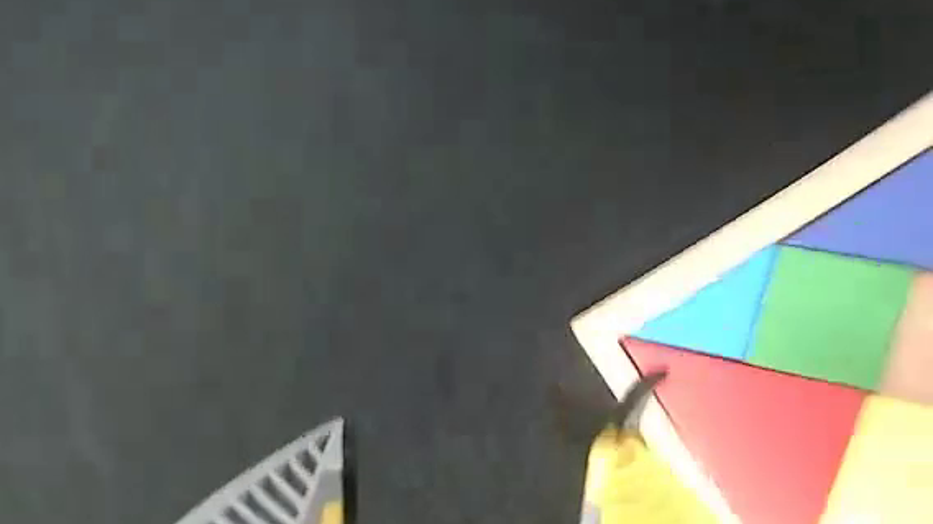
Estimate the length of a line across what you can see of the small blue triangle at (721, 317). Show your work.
Actual span ≈ 2.2 cm
Edge pixels: (703, 290), (745, 355)
Apparent span = √((745 - 703)² + (355 - 290)²) = 77 px
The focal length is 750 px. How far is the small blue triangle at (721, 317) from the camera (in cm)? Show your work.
Depth = focal length × actual span / apparent span = 750 × 2.2 / 77 = 21.4 cm
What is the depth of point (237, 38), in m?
0.24
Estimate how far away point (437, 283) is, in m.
0.24
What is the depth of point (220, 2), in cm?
24.0
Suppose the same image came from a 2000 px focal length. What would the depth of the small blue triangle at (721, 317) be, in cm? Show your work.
Depth = focal length × actual span / apparent span = 2000 × 2.2 / 77 = 57.1 cm
